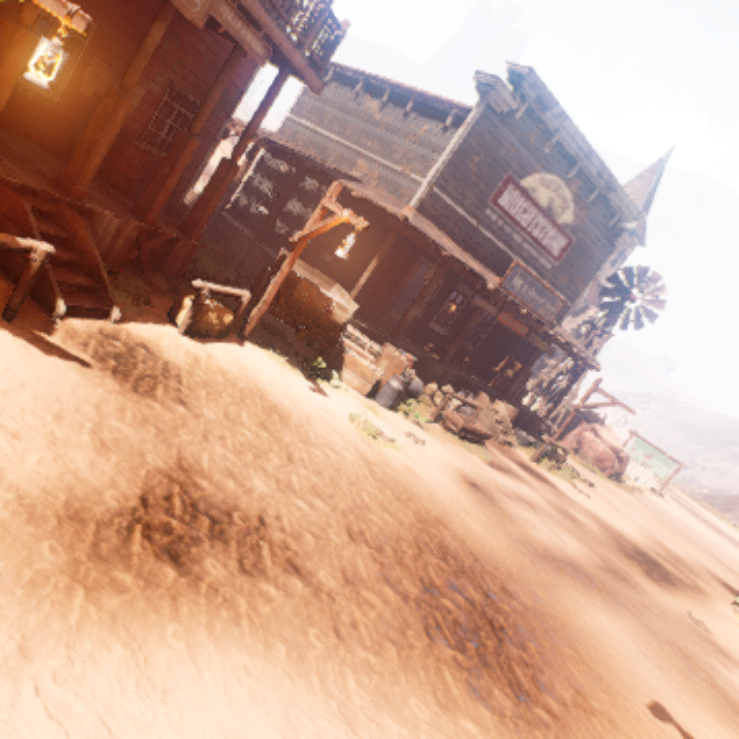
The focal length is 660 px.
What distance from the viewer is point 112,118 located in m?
9.08

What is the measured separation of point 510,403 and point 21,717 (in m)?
21.2

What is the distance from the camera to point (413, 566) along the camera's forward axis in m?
7.93

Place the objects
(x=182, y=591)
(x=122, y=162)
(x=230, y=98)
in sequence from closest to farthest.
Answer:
(x=182, y=591)
(x=122, y=162)
(x=230, y=98)

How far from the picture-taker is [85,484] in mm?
5070

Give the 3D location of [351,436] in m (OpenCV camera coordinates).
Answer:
(-0.35, 1.13, 11.19)

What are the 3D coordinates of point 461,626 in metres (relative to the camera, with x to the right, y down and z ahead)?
(0.94, 2.76, 7.30)

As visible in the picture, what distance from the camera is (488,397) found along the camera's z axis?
2132cm

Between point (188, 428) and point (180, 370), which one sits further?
point (180, 370)

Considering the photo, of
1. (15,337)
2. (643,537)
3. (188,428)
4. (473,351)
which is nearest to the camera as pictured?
(15,337)

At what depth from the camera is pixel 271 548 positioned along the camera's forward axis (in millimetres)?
6095

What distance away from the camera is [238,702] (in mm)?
4111

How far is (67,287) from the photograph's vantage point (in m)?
8.82

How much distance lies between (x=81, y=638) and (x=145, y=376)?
4.50m

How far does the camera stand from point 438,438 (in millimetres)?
15603

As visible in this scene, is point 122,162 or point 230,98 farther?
point 230,98

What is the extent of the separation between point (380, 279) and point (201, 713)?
1632 centimetres

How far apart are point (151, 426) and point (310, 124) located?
59.9 feet

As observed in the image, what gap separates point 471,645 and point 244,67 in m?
13.9

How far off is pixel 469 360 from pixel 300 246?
1215cm

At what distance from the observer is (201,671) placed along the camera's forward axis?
13.5 feet

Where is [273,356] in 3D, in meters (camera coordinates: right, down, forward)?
(-1.93, -0.26, 12.80)

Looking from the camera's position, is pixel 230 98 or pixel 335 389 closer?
pixel 335 389
